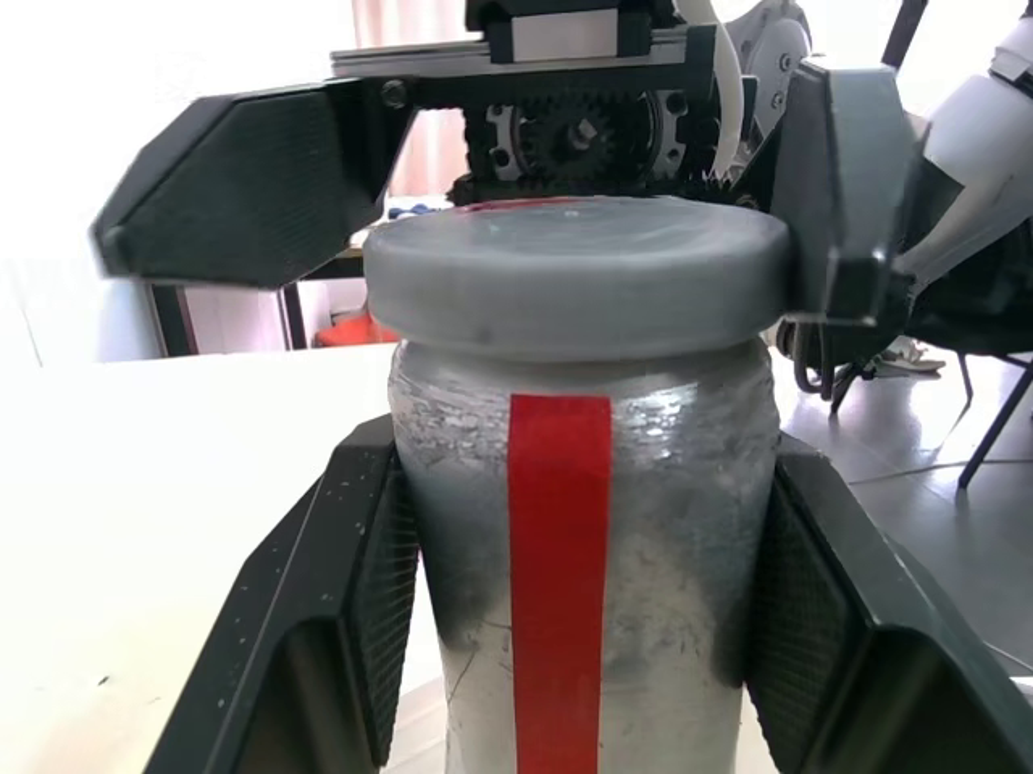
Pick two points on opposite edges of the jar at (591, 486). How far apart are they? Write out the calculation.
Physical size ~ 4.0 cm
Endpoints: (410, 486), (769, 486)
Apparent size = 769 - 410 = 359 px
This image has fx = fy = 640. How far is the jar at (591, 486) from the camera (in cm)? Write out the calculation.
Depth = focal length * physical size / apparent size = 640 * 4.0 / 359 = 7.1 cm
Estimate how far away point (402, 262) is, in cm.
6.4
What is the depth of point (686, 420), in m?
0.06
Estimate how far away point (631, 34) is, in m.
0.11
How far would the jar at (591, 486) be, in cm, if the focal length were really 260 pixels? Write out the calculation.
Depth = focal length * physical size / apparent size = 260 * 4.0 / 359 = 2.9 cm
